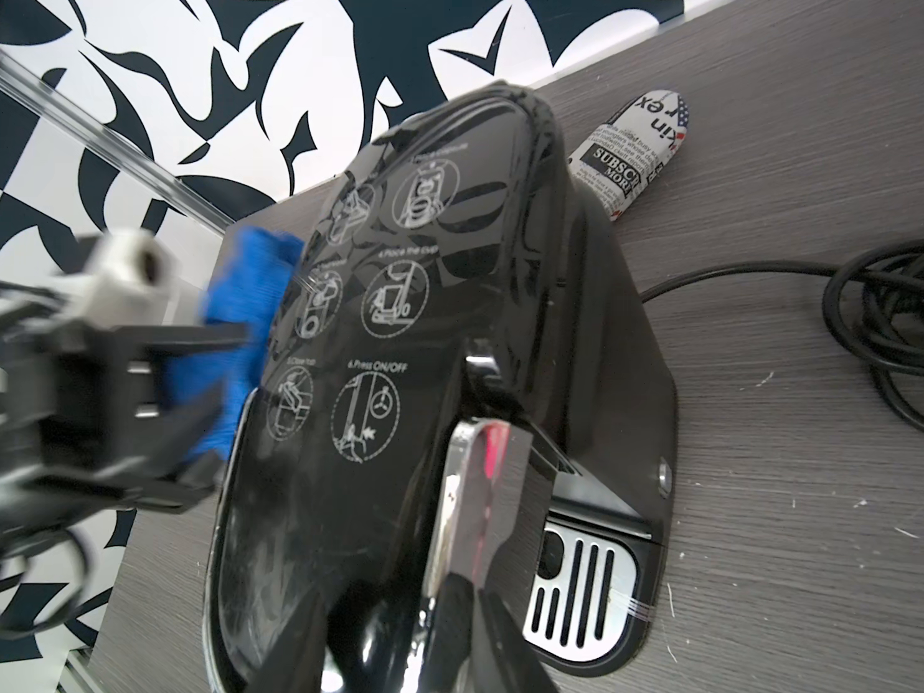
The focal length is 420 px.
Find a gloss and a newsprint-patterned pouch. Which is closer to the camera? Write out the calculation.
Gloss: pixel (242, 321), depth ~ 19.3 cm
Newsprint-patterned pouch: pixel (633, 153), depth ~ 29.8 cm
Depths: 19.3 < 29.8
Closer: gloss
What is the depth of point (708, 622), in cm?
22.9
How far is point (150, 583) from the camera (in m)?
0.58
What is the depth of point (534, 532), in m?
0.11
